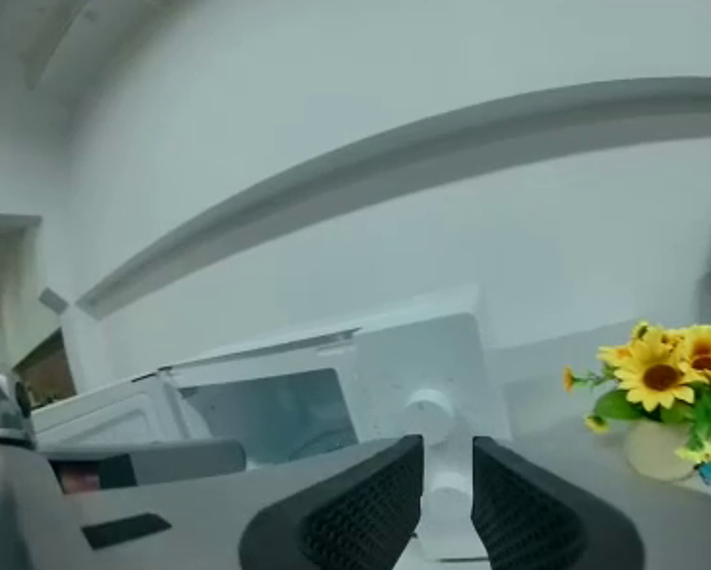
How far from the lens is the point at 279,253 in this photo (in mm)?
1194

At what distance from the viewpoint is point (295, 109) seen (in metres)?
0.959

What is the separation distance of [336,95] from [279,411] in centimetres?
91.9

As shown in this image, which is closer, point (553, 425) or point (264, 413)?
point (553, 425)

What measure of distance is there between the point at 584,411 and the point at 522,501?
0.473 m

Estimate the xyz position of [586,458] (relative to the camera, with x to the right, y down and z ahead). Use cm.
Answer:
(28.5, 23.4, 26.7)

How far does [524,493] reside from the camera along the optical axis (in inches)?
2.34

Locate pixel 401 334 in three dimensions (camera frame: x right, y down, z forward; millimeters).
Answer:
(33, 36, 209)

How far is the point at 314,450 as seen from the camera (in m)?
0.482

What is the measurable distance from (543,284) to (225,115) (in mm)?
1342

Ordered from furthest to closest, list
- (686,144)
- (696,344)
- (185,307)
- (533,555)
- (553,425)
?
(185,307), (686,144), (553,425), (696,344), (533,555)

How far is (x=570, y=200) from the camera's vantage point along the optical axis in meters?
0.739

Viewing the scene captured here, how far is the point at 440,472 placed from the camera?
0.672 feet

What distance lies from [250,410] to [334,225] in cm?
71.8

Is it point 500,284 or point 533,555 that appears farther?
point 500,284

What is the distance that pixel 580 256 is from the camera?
28.97 inches

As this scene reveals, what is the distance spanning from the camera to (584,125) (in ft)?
2.293

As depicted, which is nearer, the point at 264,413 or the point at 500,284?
the point at 264,413

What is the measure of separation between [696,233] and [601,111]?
543 millimetres

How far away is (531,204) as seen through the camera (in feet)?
2.607

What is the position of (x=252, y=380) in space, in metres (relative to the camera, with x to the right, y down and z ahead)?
(-0.199, 0.177, 0.555)

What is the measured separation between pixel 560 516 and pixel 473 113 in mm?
954

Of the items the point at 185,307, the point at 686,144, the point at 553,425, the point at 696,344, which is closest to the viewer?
the point at 696,344
